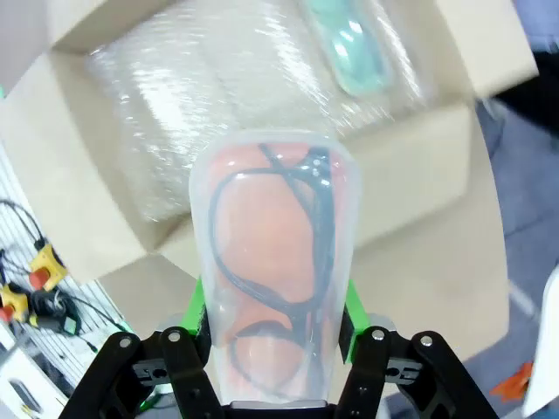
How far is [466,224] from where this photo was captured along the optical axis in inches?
15.52

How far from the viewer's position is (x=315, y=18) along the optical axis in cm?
29.3

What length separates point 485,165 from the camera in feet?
1.202

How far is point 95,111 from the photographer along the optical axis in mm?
291

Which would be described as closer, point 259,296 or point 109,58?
point 259,296

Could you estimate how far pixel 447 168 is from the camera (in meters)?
0.308

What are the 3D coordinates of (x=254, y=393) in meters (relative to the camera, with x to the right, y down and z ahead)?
(-0.012, 0.083, 0.131)

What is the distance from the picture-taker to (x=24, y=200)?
54.3cm

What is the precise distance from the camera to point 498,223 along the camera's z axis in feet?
1.289

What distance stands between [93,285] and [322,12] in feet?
2.224

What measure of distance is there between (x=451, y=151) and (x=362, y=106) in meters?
0.110

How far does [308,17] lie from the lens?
307 mm

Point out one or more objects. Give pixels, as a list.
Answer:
- pink glasses case (270, 249)

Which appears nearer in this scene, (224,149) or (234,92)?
(224,149)

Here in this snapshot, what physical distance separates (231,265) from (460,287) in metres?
0.446

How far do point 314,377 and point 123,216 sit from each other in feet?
0.783

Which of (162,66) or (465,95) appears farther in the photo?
(162,66)

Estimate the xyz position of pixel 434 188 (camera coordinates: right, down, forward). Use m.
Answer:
(0.173, -0.030, 0.324)
